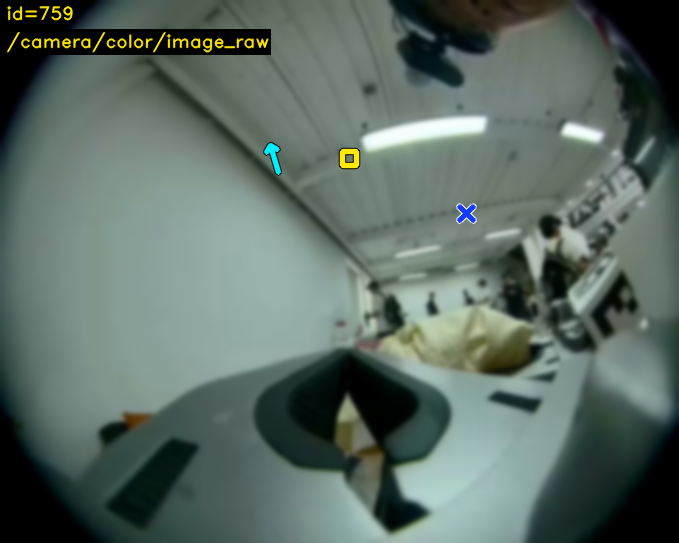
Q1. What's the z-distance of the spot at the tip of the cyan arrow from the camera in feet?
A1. Looks like 4.2 ft.

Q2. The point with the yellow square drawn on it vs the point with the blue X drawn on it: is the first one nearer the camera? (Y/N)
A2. Y.

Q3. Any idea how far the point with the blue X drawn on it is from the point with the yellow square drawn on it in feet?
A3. Straight line: 8.6 ft.

